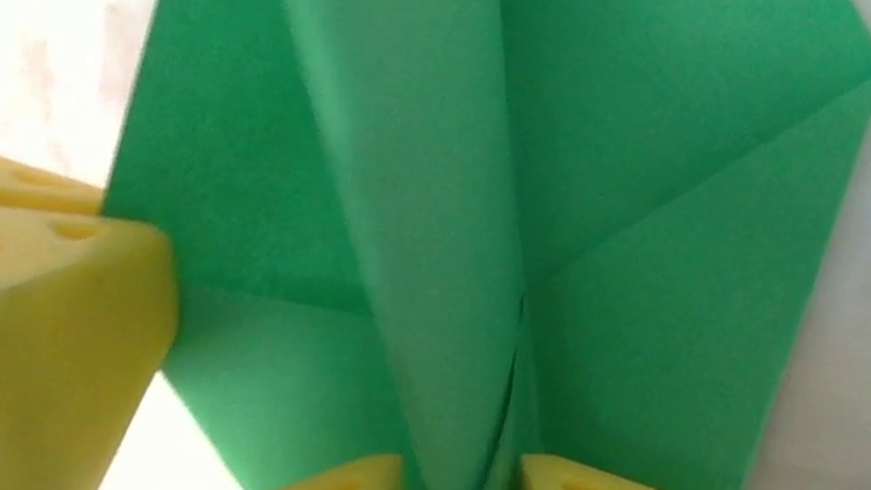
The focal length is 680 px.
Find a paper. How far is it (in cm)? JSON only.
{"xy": [506, 90], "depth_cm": 9.4}
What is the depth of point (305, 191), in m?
0.088
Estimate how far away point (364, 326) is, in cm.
9.3
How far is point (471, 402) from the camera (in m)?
0.080
